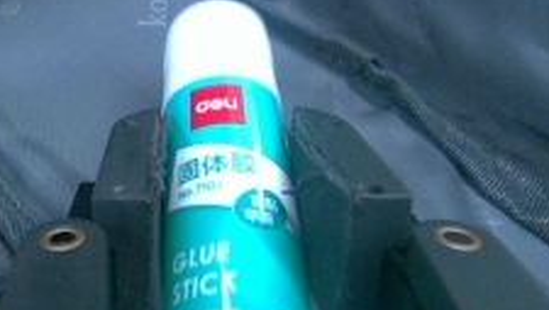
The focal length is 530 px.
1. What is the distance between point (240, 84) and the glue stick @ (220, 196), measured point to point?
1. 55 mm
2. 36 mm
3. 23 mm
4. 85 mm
3
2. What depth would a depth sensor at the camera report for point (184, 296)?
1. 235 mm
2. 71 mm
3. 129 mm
2
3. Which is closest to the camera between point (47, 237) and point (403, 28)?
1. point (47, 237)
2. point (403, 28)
1
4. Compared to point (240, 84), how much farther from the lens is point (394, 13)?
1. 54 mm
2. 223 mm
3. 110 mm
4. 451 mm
1
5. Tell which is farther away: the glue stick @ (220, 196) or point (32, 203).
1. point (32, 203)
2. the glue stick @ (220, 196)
1
